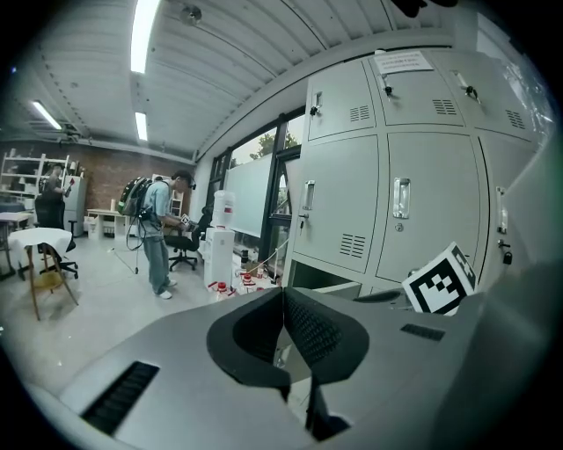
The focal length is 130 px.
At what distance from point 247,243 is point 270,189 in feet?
3.241

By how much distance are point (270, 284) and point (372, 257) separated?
1174mm

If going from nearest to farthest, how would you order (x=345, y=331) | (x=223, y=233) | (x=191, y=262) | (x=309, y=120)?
(x=345, y=331) < (x=309, y=120) < (x=223, y=233) < (x=191, y=262)

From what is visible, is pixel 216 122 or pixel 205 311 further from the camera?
pixel 216 122

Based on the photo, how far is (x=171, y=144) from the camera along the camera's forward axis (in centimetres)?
297.4

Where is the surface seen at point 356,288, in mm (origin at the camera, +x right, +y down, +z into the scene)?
(214, 186, 330)

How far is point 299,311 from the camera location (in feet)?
0.271

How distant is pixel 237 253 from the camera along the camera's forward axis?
2.135 metres

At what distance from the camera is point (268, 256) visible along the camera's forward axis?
188.2cm

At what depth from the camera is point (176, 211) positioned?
363.2 centimetres

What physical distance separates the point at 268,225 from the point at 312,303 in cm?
177.9

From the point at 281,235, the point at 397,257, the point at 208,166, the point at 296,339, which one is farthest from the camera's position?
the point at 208,166

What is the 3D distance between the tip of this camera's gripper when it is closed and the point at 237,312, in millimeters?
54

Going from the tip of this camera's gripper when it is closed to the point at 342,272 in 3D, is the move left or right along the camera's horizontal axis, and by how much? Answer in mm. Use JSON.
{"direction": "right", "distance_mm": 177}

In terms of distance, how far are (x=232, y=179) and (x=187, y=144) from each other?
7.438ft

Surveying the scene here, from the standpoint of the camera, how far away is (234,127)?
7.297 feet

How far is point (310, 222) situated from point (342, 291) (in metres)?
0.244

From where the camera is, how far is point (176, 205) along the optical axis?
361.2 cm

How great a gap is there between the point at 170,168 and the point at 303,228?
492.4 cm

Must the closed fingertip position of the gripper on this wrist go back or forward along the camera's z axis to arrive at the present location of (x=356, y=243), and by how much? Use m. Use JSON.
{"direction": "forward", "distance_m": 0.244}

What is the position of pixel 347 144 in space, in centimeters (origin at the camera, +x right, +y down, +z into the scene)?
(21.8, -26.5, 38.1)

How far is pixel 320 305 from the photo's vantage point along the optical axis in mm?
77

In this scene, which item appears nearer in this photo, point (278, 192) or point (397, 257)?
point (397, 257)

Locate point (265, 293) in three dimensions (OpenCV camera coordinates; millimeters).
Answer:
(-13, 55, 96)

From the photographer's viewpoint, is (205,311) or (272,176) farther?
(272,176)

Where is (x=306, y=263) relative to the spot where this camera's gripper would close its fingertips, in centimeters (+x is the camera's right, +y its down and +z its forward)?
(8.0, 8.7, 34.8)

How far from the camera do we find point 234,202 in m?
1.671
